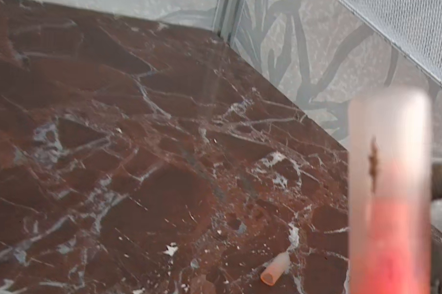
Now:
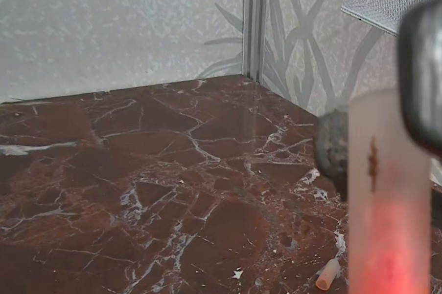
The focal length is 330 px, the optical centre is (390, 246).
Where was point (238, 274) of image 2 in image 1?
[171, 250]
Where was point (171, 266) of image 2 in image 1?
[88, 227]
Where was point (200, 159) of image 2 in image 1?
[147, 110]
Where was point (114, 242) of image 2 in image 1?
[16, 184]
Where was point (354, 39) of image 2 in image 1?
[341, 31]
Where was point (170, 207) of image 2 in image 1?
[98, 156]
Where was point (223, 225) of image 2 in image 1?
[163, 192]
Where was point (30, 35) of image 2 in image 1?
out of view
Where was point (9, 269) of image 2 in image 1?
out of view
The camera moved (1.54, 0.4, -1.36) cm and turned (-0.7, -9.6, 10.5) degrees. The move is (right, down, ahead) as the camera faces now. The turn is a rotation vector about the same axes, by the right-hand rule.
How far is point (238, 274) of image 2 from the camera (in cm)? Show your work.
Same point in image 1: (171, 250)
Lens distortion: small
With the camera's turn undone = (171, 250) rotated by (0.7, 9.6, -10.5) degrees = (247, 277)
Shift in x = 247 - 238 = 9 px, too small to triangulate
Depth by eye ≈ 34.5 cm
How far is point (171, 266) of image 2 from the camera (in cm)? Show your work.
Same point in image 1: (88, 227)
Lens distortion: small
With the camera's turn undone = (88, 227) rotated by (0.7, 9.6, -10.5) degrees = (178, 269)
Shift in x = 178 - 171 = 7 px, too small to triangulate
Depth by eye ≈ 32.8 cm
